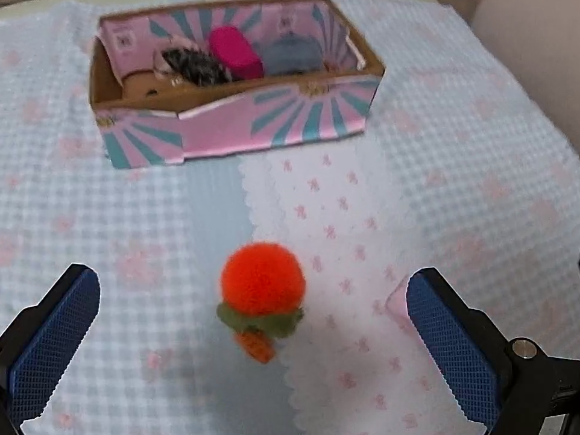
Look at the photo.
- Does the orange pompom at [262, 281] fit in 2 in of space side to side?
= No
